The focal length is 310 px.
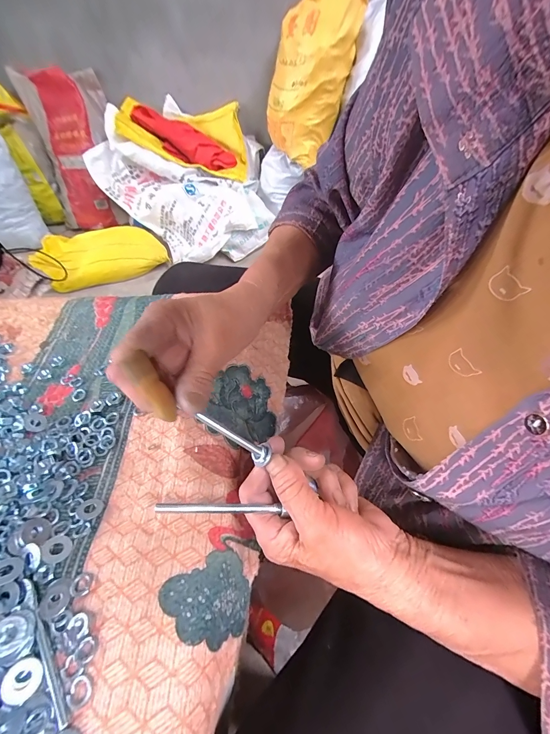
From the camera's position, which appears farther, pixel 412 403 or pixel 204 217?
pixel 204 217

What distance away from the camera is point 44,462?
0.26m

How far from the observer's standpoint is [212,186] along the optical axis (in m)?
1.42

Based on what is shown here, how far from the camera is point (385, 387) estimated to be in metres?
0.27

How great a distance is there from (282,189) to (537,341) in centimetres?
153.2

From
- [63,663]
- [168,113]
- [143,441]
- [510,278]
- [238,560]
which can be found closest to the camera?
[510,278]

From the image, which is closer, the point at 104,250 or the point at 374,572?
the point at 374,572

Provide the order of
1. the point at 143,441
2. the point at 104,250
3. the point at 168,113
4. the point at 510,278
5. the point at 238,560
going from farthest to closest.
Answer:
the point at 168,113
the point at 104,250
the point at 143,441
the point at 238,560
the point at 510,278

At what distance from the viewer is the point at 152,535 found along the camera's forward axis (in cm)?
22.3

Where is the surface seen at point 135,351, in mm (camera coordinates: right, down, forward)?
(-87, -10, 192)

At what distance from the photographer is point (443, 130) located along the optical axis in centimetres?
14.4

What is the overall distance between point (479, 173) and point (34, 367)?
0.42 meters

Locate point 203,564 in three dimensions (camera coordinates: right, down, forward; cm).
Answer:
(-5.0, 13.8, 21.7)

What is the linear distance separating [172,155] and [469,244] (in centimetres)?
160.0

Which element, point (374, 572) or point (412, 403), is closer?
point (374, 572)

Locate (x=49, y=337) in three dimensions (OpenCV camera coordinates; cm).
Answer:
(-27.1, -3.5, 37.1)

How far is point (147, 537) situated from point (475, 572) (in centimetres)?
22.6

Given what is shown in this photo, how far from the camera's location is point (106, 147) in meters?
1.27

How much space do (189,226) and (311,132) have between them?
2.075 ft

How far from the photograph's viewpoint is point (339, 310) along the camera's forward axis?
262 mm

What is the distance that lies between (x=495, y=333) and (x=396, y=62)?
16.4cm

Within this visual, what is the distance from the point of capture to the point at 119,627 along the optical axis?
0.625ft

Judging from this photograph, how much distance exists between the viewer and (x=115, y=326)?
374 millimetres
